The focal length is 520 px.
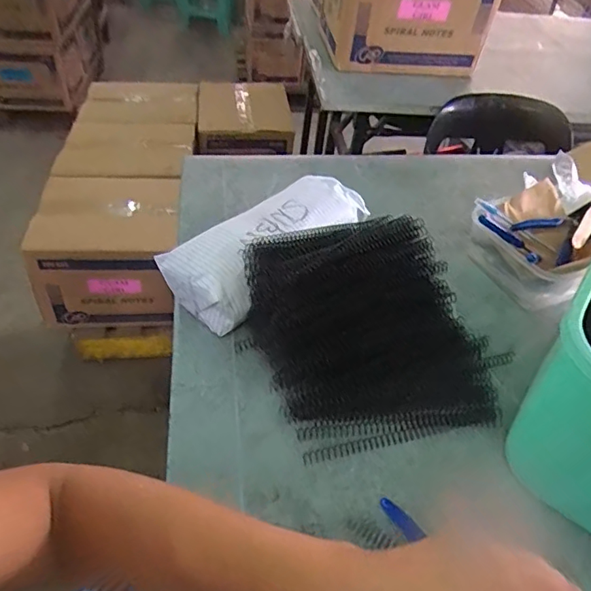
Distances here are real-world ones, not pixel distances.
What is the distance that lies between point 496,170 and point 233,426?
689 millimetres

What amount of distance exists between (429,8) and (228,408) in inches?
57.18

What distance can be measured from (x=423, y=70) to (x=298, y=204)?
4.081 ft

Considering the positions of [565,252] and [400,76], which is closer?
[565,252]

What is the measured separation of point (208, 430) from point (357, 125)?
1.32 meters

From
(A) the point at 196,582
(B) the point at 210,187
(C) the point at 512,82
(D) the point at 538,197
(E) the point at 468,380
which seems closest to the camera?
(A) the point at 196,582

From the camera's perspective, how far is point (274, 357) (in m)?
0.53

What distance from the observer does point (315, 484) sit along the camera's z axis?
0.47 metres

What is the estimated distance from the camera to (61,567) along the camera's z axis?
0.32 metres

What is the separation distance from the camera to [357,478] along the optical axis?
0.48 metres

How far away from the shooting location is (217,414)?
52.4 cm

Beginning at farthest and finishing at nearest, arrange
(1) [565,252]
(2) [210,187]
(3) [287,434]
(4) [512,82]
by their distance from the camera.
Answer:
(4) [512,82] → (2) [210,187] → (1) [565,252] → (3) [287,434]

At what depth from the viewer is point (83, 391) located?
1.69 meters

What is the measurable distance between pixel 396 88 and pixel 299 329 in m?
1.34

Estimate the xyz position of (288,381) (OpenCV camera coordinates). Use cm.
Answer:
(-0.7, 8.6, 51.6)

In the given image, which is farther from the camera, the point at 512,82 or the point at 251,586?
the point at 512,82

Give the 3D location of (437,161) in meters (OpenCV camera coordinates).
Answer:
(0.255, -0.241, 0.931)

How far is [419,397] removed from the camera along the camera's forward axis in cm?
53.4

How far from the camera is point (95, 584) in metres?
0.32

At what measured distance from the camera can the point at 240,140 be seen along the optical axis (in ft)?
6.64

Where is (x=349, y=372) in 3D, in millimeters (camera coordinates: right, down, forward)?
(54, 78, 520)

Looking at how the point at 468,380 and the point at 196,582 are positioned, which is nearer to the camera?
the point at 196,582

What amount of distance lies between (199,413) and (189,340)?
0.10m
